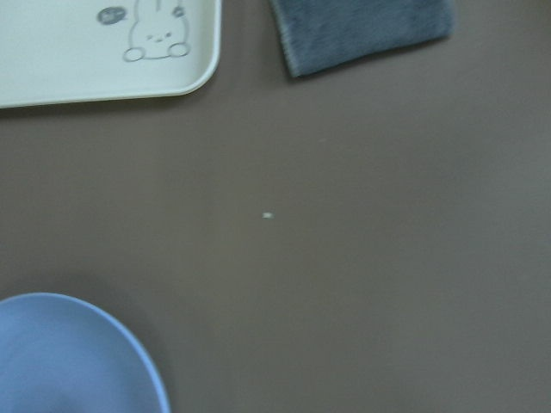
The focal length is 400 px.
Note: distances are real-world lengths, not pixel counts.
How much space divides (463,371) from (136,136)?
0.31 meters

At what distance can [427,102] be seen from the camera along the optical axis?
0.29 m

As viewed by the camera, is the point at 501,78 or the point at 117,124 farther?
the point at 117,124

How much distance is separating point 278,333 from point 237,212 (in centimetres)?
9.9

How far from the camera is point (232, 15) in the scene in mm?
332

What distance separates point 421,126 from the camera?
29.3 centimetres

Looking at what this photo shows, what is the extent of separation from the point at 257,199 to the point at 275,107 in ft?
0.24

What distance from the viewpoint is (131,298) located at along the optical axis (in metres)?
0.33

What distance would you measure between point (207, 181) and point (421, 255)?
0.17 metres

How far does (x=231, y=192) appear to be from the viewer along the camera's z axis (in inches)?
12.60

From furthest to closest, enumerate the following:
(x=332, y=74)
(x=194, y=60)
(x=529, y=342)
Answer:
(x=194, y=60) → (x=332, y=74) → (x=529, y=342)

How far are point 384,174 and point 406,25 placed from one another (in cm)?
11.1

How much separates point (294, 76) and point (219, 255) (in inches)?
6.02

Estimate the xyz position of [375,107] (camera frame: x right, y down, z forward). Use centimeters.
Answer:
(7.5, -7.4, 30.2)

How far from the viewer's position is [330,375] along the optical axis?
0.29 metres

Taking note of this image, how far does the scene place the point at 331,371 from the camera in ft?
0.96

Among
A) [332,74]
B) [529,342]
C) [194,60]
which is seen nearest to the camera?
[529,342]

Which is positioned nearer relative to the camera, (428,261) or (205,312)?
(428,261)

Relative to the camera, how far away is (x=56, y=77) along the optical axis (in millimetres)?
361

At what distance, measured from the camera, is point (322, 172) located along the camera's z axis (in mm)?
306

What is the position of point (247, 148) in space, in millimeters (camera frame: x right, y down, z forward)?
(-23, -46, 320)

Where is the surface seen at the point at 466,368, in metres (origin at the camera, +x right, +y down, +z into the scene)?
(0.130, 0.112, 0.273)

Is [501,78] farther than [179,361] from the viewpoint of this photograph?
No
